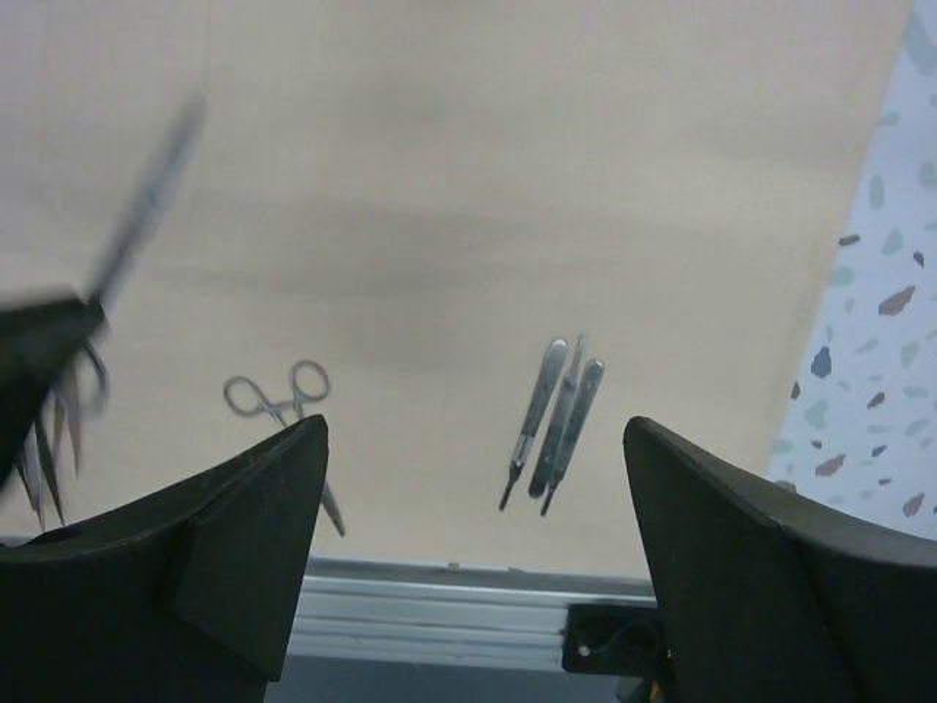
Q1. how far ahead of the gripper tips is the scissors at (265, 406) along its axis
Report lengths in mm.
A1. 136mm more.

Q2. How far to the left or right of where the gripper is pointing is the scissors at (265, 406), in mm?
A2. It's 140mm to the left.

